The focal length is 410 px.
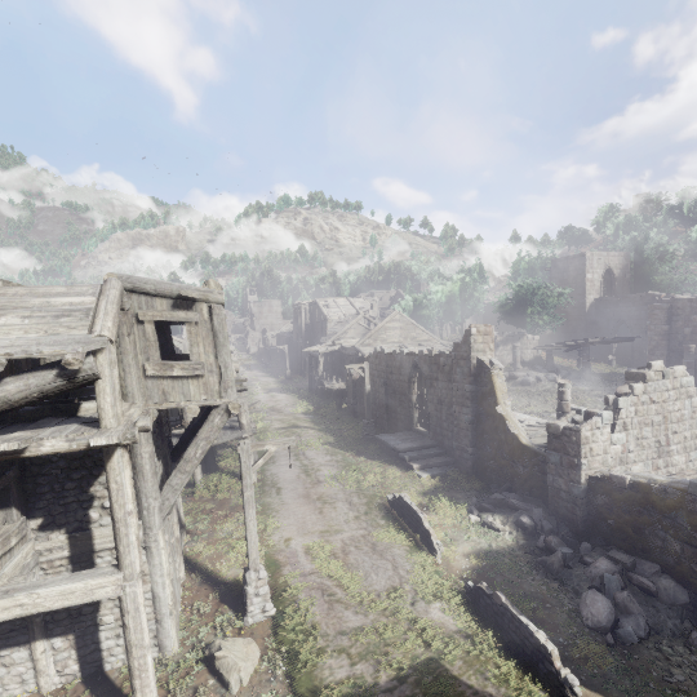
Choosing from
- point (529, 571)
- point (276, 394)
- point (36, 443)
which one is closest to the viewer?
point (36, 443)

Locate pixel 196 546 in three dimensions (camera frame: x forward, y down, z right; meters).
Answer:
(13.74, 6.92, -5.29)

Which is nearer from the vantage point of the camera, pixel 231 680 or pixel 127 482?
pixel 127 482

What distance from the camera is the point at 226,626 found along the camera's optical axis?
10.4 m

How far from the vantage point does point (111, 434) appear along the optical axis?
6.86 meters

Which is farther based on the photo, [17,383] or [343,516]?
[343,516]

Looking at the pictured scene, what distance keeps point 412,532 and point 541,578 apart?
416cm

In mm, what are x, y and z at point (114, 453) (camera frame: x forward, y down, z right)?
(7283, 1952, -4314)

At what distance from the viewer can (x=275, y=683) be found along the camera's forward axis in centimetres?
885

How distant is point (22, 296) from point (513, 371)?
33.9m

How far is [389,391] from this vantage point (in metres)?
26.7

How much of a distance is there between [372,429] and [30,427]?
19300 millimetres

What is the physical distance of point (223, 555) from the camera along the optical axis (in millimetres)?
13166

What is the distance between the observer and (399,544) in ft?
44.7

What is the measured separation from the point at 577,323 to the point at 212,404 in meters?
42.5

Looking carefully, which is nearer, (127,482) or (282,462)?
(127,482)

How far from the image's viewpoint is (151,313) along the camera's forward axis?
9.49m

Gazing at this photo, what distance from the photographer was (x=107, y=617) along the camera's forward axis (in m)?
9.11

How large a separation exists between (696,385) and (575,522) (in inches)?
855

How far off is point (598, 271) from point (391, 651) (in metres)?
43.2

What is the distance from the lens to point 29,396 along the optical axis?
6749 millimetres

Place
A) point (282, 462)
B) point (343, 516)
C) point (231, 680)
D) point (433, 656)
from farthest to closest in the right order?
point (282, 462) > point (343, 516) > point (433, 656) > point (231, 680)

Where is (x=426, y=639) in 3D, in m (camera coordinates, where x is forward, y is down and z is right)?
(9.73, 7.09, 1.88)
